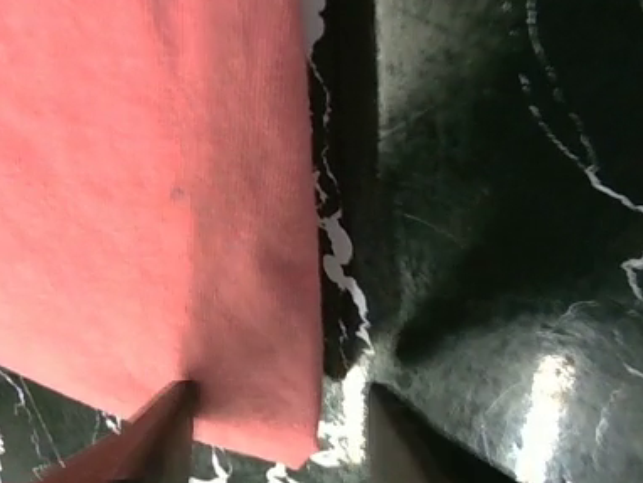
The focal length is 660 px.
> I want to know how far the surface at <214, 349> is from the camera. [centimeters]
15.3
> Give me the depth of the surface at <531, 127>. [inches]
4.3
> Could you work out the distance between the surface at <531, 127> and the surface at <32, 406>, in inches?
8.7
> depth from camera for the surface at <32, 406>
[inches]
9.9
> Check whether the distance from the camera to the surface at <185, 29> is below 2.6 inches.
No
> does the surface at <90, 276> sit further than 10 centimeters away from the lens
Yes
